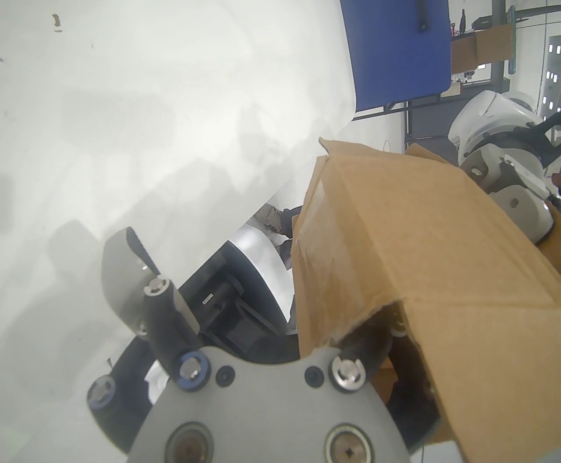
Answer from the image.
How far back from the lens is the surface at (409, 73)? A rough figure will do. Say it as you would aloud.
Forty-seven centimetres
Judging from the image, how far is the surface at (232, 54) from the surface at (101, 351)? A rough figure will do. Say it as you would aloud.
Thirty centimetres
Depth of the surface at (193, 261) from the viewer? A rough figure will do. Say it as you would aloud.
Twenty-one centimetres
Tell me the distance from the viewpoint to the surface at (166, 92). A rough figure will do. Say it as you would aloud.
Seventeen centimetres
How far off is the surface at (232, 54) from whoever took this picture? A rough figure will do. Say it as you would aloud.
Twenty-two centimetres
